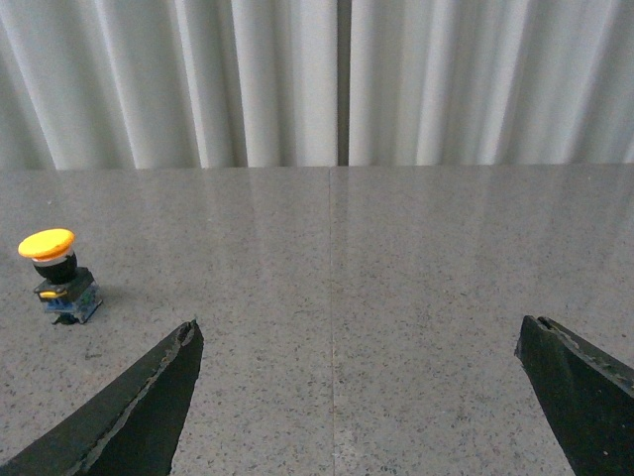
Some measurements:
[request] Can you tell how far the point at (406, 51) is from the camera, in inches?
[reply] 23.8 inches.
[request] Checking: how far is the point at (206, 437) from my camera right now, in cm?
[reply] 24.6 centimetres.
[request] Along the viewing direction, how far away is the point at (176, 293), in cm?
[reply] 37.1 centimetres.
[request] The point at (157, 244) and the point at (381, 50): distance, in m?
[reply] 0.434 metres.
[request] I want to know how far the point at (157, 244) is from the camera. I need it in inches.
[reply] 17.7 inches.
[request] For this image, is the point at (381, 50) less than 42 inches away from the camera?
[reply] Yes.
